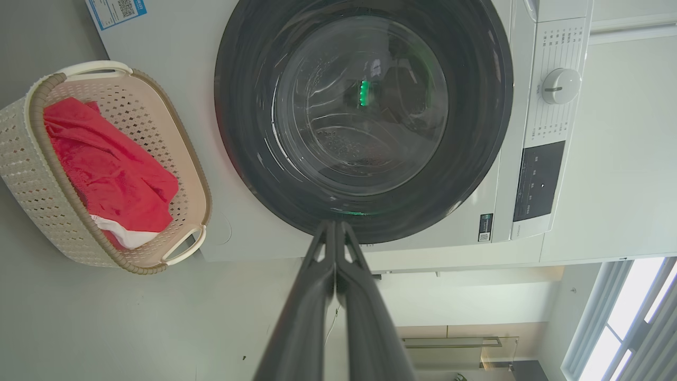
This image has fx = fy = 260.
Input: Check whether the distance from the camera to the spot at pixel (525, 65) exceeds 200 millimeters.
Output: yep
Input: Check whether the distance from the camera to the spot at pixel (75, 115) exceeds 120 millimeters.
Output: yep
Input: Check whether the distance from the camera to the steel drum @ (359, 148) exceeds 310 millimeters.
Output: yep
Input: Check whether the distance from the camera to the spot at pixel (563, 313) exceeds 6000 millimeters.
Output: nope
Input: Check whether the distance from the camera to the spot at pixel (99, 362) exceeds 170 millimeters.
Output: yep
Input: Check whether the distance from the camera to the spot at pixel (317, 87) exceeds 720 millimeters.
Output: nope
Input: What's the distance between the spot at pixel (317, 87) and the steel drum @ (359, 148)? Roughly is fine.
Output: My estimate is 130 millimeters.
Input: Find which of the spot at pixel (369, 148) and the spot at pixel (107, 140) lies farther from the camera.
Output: The spot at pixel (369, 148) is deeper.
